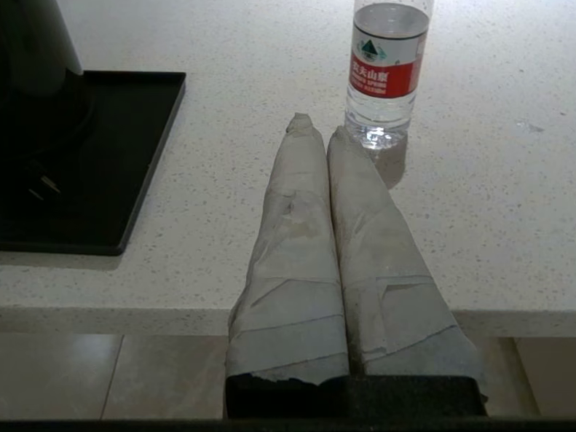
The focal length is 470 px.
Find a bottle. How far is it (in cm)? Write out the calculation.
Position in the image: (394, 1)
Opposite edges: (353, 25), (426, 35)
Span in the image = √((426 - 353)² + (35 - 25)²) = 74 px
Actual span ≈ 5.8 cm
Distance = focal length × actual span / span in the image = 470 × 5.8 / 74 = 36.8 cm
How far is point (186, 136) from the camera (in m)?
0.463
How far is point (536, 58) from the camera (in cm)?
55.2
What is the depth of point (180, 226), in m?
0.387
